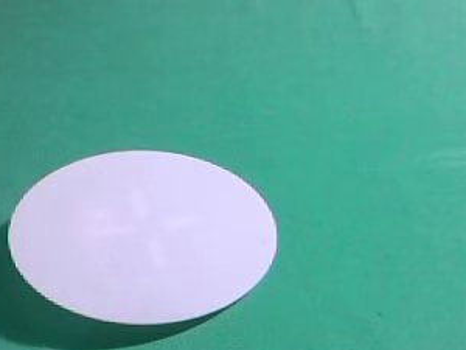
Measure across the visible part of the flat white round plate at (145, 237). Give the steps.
Real size ≈ 11.9 cm
Edges: (8, 238), (277, 238)
Size in pixels = 277 − 8 = 269 px
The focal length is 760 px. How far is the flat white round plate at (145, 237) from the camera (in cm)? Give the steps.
Depth = focal length × real size / size in pixels = 760 × 11.9 / 269 = 33.6 cm
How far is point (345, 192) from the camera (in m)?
0.385
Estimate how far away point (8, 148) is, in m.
0.421
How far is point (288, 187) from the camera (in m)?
0.388
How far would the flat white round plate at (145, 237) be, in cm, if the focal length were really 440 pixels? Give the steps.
Depth = focal length × real size / size in pixels = 440 × 11.9 / 269 = 19.5 cm
